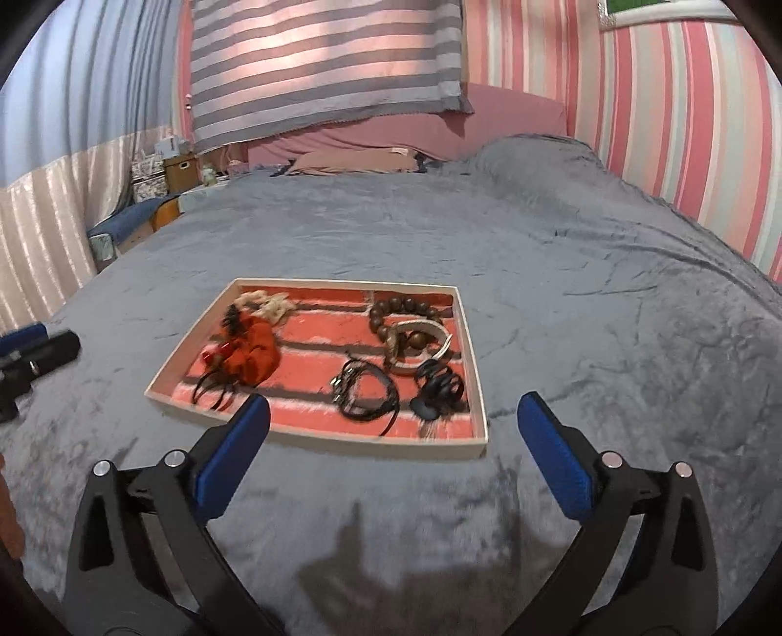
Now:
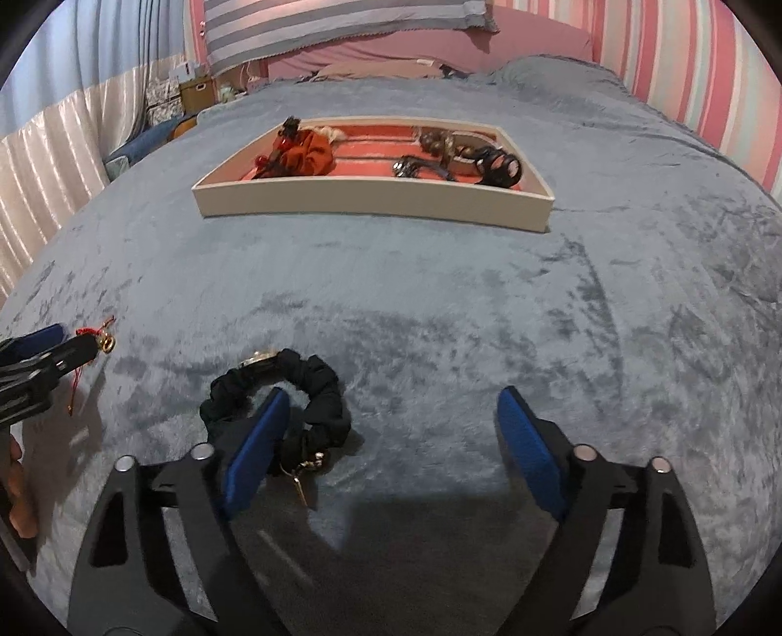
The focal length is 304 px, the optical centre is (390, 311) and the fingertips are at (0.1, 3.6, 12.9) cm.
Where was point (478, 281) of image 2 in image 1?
[394, 540]
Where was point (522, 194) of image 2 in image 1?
[452, 444]
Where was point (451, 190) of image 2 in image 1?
[378, 444]
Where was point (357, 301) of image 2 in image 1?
[291, 562]
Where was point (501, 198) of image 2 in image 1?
[430, 447]
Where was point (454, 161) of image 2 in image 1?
[396, 367]
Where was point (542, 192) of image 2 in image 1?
[479, 427]
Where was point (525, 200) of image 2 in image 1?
[456, 445]
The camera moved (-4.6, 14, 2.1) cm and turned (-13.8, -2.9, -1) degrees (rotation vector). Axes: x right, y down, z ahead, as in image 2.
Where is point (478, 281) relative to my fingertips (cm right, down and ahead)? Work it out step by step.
Match in image 1: (394, 540)
Lens distortion: too large to triangulate
Estimated depth: about 18.7 cm
Right of the camera: about 5.6 cm
Down from the camera: about -1.9 cm
Offset = (right, down, depth) - fingertips = (5.6, -1.9, 18.7) - (0.1, 3.6, 12.9) = (5.5, -5.5, 5.8) cm
Would the fingertips close on that exact spot? no
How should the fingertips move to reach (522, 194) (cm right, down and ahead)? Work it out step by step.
Match in image 1: (452, 444)
Lens distortion: too large to triangulate
Estimated depth: about 20.9 cm
Right of the camera: about 10.3 cm
Down from the camera: about -9.1 cm
Offset = (right, down, depth) - fingertips = (10.3, -9.1, 20.9) - (0.1, 3.6, 12.9) = (10.2, -12.7, 8.0) cm
Would the fingertips close on that exact spot? no
